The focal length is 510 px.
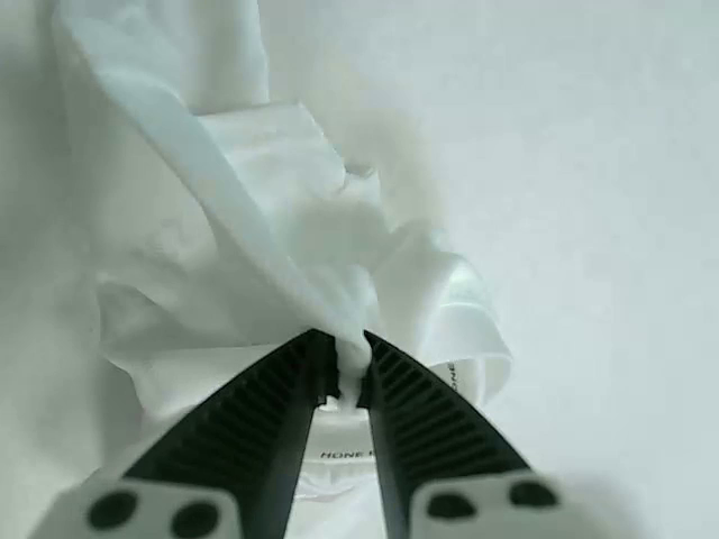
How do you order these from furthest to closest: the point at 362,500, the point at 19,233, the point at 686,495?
the point at 686,495, the point at 362,500, the point at 19,233

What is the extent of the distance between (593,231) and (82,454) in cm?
24.3

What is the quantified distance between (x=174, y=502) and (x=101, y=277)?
0.139 metres

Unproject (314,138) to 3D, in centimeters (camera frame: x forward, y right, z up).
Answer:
(19.7, -2.2, 5.1)

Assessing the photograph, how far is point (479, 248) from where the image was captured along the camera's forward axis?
22.9cm

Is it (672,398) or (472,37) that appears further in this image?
(672,398)

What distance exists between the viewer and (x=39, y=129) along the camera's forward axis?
185 mm

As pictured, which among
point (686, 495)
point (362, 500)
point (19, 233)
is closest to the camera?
point (19, 233)

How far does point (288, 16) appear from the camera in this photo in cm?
19.7

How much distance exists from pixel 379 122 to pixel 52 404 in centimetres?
17.3

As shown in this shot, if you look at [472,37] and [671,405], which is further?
[671,405]

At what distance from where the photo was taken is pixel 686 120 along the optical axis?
24.2 cm

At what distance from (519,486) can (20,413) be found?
0.202 m

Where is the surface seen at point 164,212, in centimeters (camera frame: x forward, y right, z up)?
(18.4, -7.5, 2.1)

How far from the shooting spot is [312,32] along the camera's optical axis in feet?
0.656

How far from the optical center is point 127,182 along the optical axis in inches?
7.23

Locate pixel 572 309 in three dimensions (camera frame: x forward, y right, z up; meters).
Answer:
(0.244, 0.097, -0.019)

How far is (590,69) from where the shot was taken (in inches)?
8.96

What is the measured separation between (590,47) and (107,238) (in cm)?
21.7

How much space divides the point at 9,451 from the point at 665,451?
0.309 metres

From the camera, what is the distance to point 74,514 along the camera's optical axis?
2.72 inches

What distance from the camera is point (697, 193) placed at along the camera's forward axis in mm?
250

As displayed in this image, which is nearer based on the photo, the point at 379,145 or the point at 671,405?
the point at 379,145
